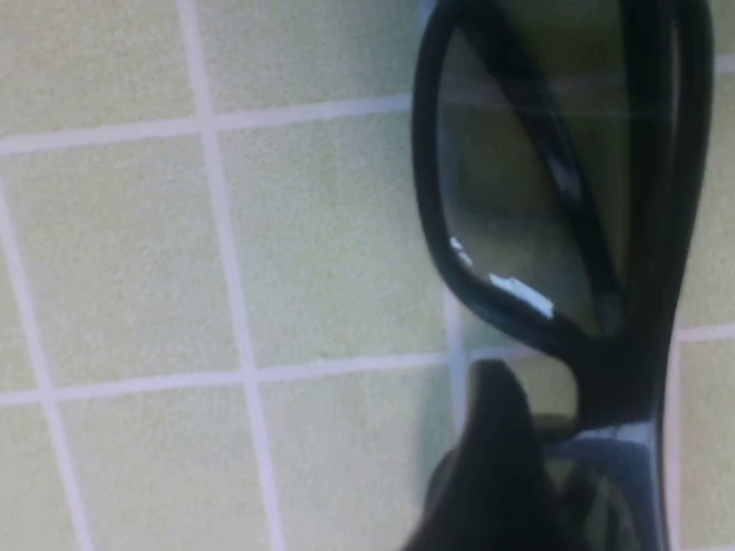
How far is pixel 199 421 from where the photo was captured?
165 mm

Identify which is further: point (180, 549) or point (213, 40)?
point (180, 549)

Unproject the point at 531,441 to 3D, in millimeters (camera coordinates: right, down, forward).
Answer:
(15, 15, 73)

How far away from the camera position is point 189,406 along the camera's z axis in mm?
164

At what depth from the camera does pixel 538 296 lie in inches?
5.93

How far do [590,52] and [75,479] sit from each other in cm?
13.1

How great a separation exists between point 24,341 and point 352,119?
0.078 metres

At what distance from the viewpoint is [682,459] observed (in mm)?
161

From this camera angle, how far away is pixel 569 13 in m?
0.138

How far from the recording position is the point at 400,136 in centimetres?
14.7

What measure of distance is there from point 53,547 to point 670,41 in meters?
0.158

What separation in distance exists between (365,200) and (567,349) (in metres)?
0.047

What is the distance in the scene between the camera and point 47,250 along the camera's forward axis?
0.157 metres

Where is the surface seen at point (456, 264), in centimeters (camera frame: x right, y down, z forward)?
(1.7, -0.2, 15.1)

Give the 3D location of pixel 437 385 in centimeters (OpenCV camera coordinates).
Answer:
(1.4, 2.2, 15.9)

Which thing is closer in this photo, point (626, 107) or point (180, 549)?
point (626, 107)

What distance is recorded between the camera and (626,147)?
0.468 feet

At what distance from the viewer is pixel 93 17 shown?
145 mm

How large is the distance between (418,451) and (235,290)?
4.9 cm

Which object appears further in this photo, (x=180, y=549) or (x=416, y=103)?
(x=180, y=549)
